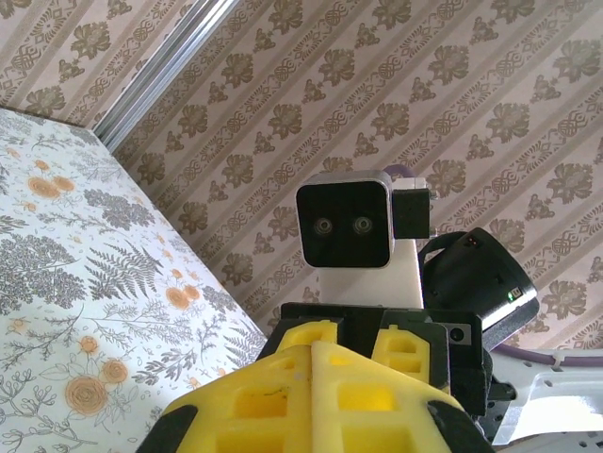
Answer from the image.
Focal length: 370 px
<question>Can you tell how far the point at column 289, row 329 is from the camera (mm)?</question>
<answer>152 millimeters</answer>
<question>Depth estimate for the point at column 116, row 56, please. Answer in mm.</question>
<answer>657 millimeters</answer>
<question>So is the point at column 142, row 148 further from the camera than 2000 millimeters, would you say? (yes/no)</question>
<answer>no</answer>
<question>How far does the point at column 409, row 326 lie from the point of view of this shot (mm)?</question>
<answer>144 millimeters</answer>
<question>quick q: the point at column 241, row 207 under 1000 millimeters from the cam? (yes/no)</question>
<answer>yes</answer>
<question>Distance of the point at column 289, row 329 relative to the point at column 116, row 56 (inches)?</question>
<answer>27.6 inches</answer>
